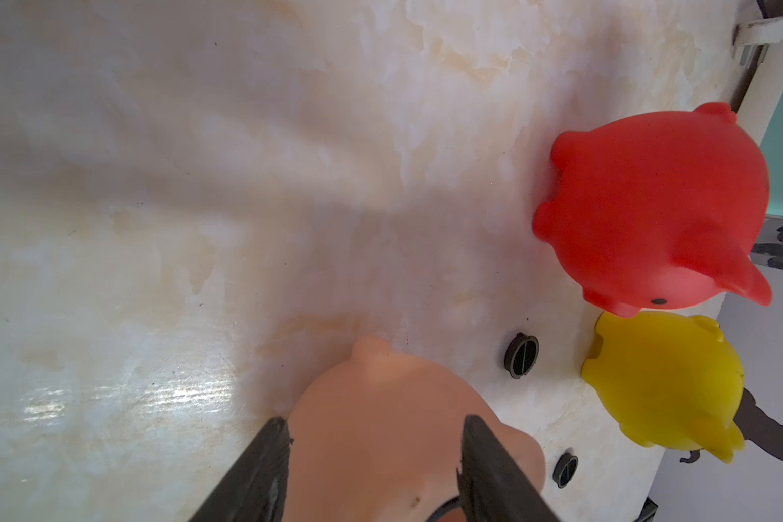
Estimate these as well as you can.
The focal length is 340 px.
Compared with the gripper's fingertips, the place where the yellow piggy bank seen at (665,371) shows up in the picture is higher.
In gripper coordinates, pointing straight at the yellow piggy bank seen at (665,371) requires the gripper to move down.
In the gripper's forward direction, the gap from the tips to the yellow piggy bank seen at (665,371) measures 15.1 cm.
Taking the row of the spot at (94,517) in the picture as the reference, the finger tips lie above it.
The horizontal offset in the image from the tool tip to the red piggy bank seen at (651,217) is 15.0 cm right.
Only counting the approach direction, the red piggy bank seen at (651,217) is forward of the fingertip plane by 10.7 cm.
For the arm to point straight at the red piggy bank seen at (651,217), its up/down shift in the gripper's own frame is 1.9 cm up.
